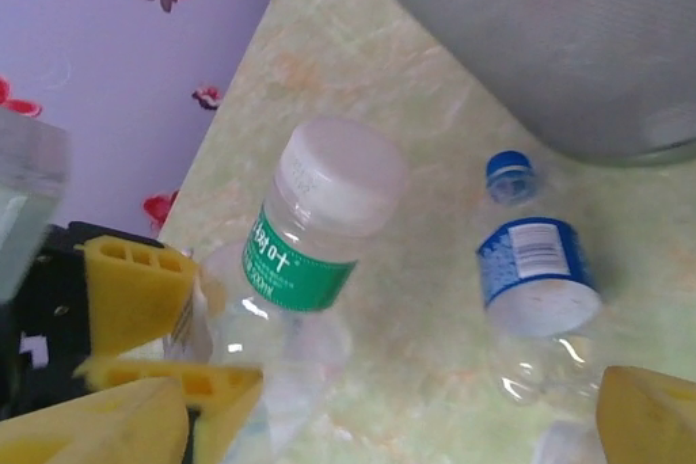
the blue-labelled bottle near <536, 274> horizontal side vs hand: Right.
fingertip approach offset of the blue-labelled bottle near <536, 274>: 151 mm.
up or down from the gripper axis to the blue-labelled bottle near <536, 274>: Down.
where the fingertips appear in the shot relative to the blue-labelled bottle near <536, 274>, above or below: Below.
